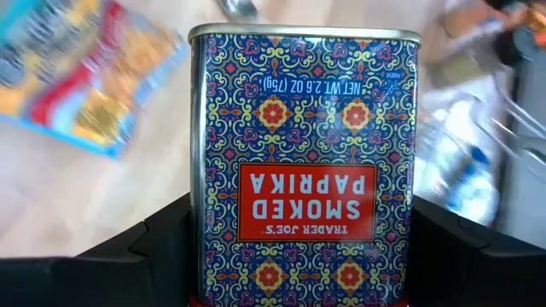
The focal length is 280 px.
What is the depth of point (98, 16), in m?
0.222
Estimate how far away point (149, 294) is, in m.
0.060
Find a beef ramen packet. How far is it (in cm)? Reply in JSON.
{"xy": [88, 56], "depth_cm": 21.0}
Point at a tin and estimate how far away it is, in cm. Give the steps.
Position in the image: (304, 89)
Endpoints: (192, 165), (412, 165)
Size in the image = 412 - 192 = 220 px
Real size: about 5.9 cm
Depth = focal length * real size / size in the image = 280 * 5.9 / 220 = 7.5 cm
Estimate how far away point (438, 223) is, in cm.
7.3
